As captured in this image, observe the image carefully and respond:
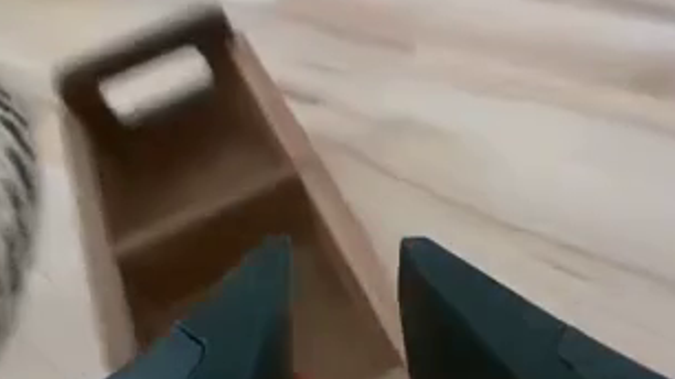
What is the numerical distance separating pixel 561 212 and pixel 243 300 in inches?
7.70

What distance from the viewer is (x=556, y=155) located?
273 millimetres

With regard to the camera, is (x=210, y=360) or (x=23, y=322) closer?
(x=210, y=360)

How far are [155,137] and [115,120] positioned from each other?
18 millimetres

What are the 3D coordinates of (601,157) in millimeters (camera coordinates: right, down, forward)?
(95, -12, 270)

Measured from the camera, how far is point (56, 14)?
0.41 metres

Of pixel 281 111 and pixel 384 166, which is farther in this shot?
pixel 384 166

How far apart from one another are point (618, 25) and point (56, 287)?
25.7cm

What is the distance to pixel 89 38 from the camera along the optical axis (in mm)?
383

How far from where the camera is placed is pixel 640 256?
24.2cm

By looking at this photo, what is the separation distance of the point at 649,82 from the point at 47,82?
28.5cm

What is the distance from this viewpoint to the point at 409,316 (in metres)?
0.10

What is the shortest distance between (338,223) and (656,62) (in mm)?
166

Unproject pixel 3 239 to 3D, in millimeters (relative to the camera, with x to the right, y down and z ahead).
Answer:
(-139, 21, 288)

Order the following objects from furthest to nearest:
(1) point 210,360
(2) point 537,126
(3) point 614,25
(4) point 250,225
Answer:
(3) point 614,25
(2) point 537,126
(4) point 250,225
(1) point 210,360

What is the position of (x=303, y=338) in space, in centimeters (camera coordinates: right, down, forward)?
(-1.1, 4.7, 23.1)

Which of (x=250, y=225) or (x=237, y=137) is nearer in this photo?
(x=250, y=225)

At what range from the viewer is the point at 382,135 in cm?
29.6

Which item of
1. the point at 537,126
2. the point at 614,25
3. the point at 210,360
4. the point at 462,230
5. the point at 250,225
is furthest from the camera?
the point at 614,25

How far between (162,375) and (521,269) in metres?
0.20

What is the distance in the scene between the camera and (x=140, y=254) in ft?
0.71

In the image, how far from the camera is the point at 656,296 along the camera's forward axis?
0.23 meters

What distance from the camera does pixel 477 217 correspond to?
0.859 feet
